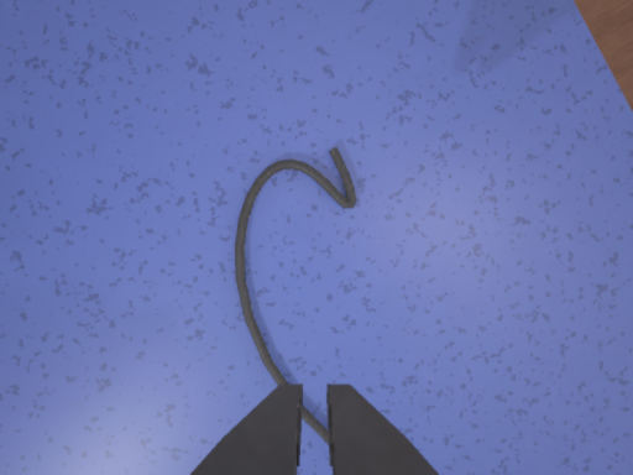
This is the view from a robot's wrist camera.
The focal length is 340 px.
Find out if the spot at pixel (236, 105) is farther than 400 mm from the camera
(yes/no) No.
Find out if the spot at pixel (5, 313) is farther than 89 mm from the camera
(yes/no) Yes.
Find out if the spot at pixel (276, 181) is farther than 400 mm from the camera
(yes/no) No.
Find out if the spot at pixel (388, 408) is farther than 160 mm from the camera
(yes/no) Yes.
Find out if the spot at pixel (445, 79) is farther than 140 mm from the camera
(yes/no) Yes.
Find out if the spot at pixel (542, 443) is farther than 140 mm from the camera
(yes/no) Yes.
